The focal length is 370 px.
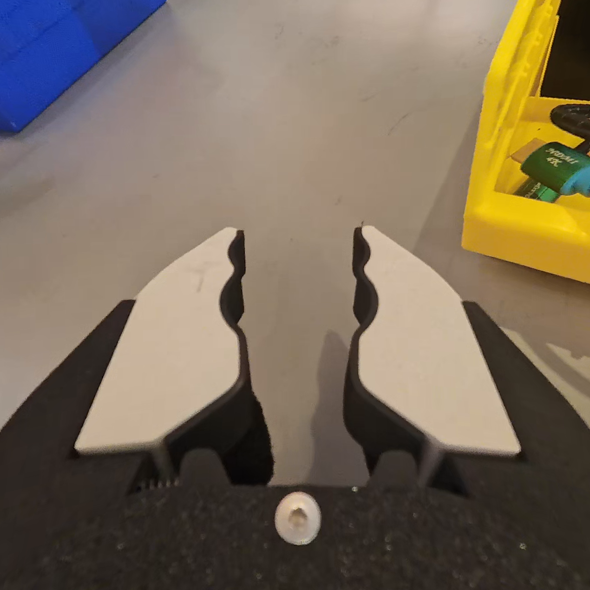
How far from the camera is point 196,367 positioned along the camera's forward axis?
0.077 m

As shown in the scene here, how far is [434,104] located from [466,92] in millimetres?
25

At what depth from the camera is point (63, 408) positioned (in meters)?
0.070

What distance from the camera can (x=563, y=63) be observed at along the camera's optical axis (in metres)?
0.205

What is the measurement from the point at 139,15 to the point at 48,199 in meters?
0.289

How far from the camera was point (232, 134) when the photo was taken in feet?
0.940

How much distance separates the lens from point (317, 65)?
30.8 cm

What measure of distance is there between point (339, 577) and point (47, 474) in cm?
4.6

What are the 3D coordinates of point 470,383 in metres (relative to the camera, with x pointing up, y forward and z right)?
(-0.016, 0.073, 0.034)

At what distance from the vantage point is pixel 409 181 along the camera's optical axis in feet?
0.738

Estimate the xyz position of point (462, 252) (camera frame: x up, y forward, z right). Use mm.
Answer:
(24, 195, 89)

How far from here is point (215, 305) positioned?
0.298 ft

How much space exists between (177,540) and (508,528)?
43mm

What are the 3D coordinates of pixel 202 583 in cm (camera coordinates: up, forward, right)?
(-3.3, 4.7, -1.1)

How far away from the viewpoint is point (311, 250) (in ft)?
0.712

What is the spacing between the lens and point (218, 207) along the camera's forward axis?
0.822 ft
